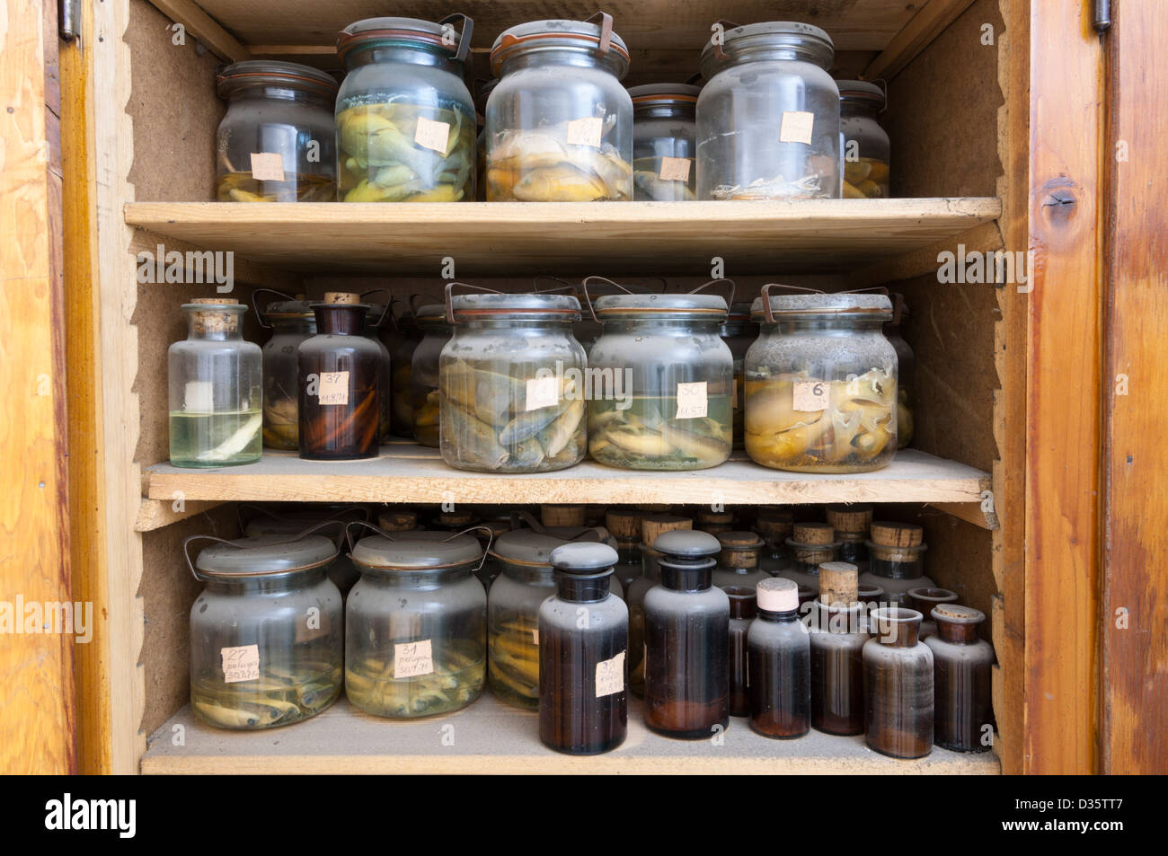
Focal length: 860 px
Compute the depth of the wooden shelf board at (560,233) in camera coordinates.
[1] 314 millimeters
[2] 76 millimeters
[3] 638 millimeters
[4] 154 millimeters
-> 3
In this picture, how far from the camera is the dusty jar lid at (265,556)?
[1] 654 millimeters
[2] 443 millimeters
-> 1
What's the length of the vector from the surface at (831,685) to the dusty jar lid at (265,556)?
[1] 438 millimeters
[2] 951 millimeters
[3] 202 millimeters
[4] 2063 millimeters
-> 1
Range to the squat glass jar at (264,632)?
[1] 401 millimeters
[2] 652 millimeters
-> 2
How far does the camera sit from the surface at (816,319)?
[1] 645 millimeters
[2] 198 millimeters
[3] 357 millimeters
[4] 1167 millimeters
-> 1
